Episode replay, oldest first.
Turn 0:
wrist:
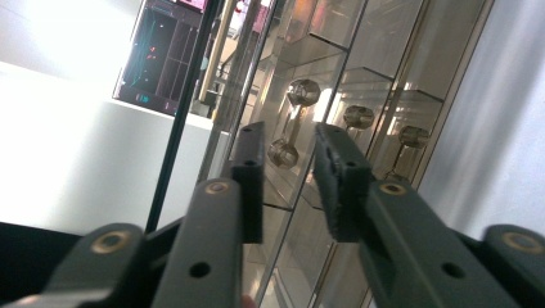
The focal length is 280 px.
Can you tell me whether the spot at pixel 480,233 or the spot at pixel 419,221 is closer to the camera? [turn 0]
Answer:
the spot at pixel 419,221
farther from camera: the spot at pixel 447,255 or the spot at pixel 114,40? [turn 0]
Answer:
the spot at pixel 114,40
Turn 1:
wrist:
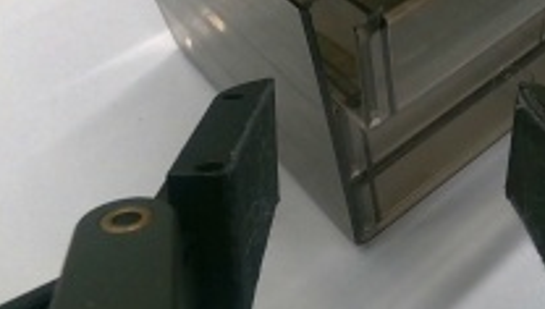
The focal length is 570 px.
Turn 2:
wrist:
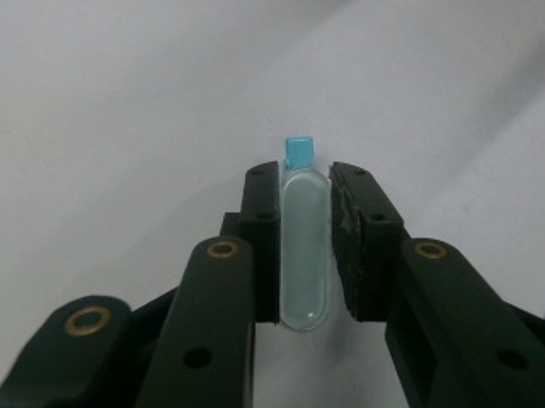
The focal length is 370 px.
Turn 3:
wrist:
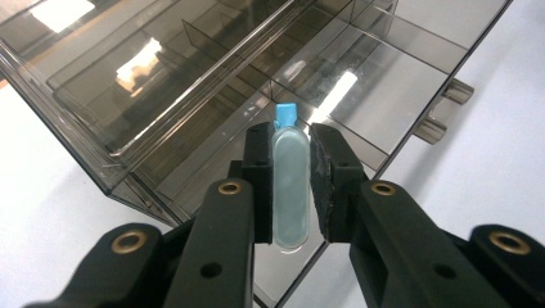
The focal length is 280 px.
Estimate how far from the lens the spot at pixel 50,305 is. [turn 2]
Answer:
about 10.7 cm
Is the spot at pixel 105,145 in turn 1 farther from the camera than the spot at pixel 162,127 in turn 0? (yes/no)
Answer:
no
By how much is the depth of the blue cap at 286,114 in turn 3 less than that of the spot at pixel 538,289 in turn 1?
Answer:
7.2 cm
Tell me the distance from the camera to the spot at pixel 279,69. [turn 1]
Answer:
about 14.6 cm
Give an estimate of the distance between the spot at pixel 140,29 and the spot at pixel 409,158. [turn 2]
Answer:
about 10.4 cm
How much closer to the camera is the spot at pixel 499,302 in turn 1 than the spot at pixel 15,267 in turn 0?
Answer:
86.9 cm
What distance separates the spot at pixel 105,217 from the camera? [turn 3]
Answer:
about 20.4 cm
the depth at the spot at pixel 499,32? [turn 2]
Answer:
about 12.6 cm
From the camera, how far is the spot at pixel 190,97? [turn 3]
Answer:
about 11.4 cm
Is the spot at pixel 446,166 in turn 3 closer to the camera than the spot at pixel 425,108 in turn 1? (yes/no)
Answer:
no
